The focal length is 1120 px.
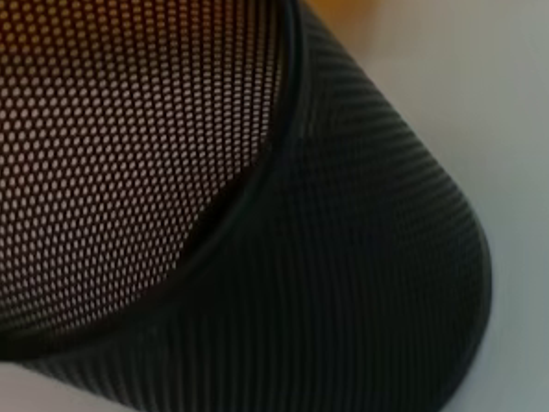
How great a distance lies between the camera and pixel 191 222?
0.275 meters

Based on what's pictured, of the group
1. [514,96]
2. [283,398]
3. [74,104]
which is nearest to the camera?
[283,398]

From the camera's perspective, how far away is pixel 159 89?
24.5 centimetres

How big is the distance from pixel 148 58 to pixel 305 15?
0.071 meters

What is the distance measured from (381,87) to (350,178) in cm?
10.4

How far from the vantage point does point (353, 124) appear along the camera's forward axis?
186mm

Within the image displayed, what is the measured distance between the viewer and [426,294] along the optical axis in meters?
0.216

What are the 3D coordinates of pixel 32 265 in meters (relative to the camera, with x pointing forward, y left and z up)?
(0.228, 0.047, -0.012)

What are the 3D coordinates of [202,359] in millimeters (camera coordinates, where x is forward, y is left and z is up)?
(179, 11, -24)

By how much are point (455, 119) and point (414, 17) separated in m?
0.033

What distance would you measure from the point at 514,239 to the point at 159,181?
0.082 meters

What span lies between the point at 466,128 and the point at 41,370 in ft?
0.423

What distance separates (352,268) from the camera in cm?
19.0

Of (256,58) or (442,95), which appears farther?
(442,95)

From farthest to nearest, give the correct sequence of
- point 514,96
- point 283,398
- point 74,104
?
1. point 514,96
2. point 74,104
3. point 283,398

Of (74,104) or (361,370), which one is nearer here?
(361,370)

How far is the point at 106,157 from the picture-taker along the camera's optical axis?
247 mm

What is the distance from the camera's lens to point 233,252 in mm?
161

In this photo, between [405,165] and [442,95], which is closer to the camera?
[405,165]

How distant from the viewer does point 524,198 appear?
253mm

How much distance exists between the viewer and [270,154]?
0.162 meters

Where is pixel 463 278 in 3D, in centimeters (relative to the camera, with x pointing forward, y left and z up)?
(23.2, -3.9, -1.5)

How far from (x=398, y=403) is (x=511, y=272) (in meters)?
0.043
